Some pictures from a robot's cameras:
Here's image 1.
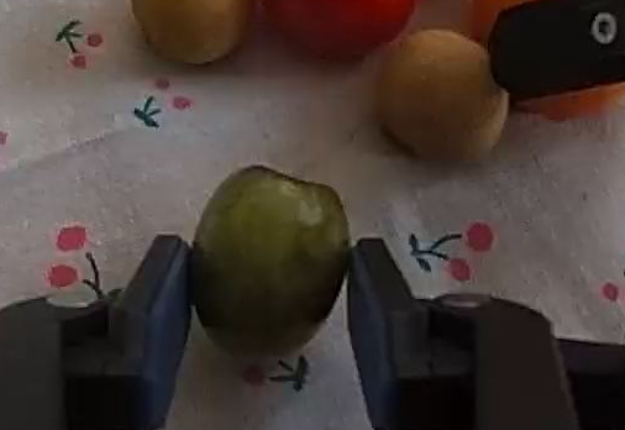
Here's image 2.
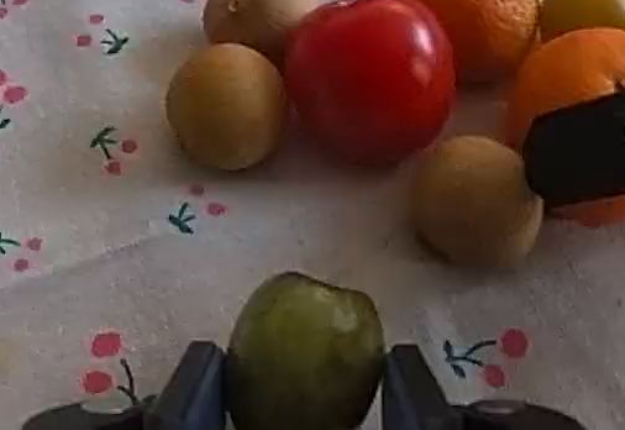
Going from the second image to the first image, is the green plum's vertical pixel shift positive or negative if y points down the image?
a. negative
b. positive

a

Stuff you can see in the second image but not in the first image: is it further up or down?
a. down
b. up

b

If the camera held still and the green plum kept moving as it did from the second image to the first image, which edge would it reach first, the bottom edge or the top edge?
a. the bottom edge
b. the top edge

b

